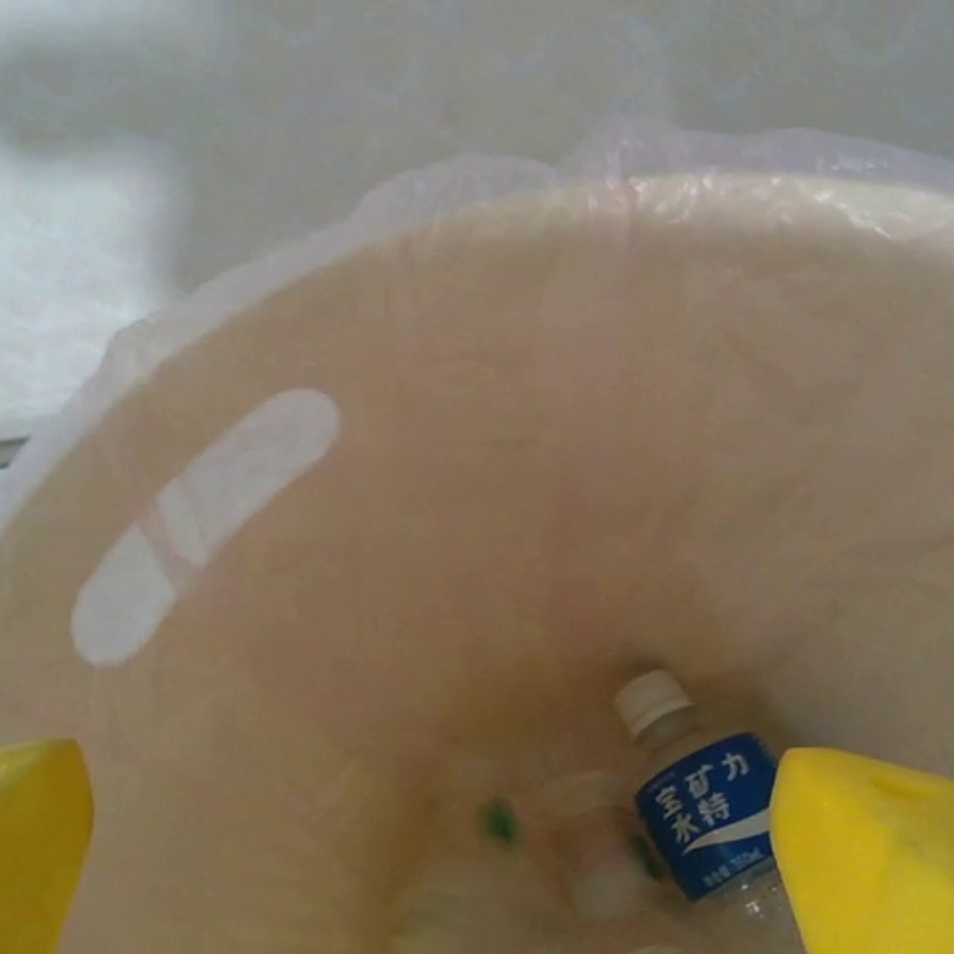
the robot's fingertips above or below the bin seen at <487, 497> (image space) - below
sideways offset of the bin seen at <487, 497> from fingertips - right by 1.7 cm
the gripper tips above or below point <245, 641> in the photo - below
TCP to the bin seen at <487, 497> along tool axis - 15.6 cm
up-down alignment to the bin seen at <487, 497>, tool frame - down by 3.7 cm
